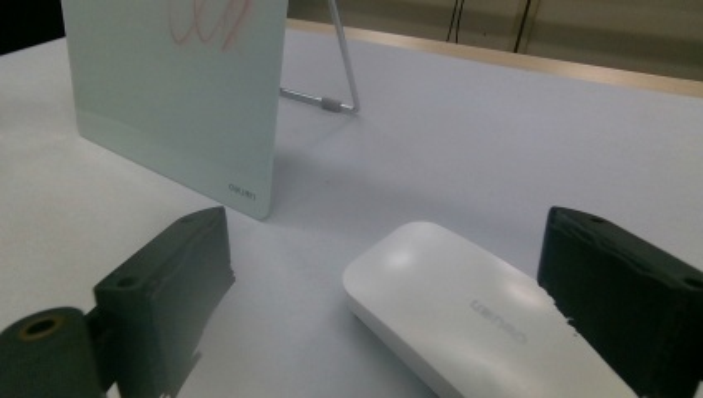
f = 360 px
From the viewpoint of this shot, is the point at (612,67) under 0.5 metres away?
no
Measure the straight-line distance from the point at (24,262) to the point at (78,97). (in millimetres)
150 millimetres
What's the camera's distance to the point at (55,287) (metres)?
0.187 metres
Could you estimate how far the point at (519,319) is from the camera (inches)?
5.5 inches
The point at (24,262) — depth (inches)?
7.9 inches
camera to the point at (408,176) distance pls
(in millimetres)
248 millimetres
